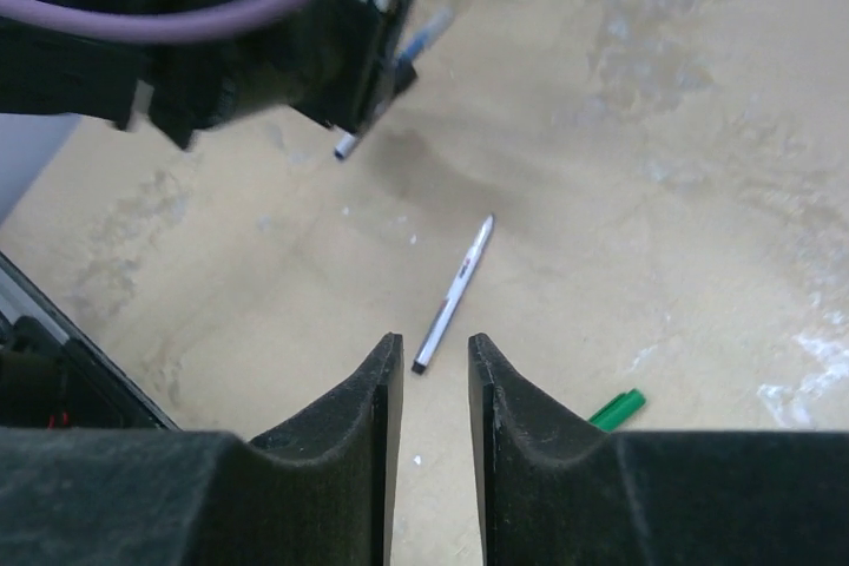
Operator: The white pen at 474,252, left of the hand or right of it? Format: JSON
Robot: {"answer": "right"}
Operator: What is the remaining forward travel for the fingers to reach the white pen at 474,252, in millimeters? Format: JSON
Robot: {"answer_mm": 175}
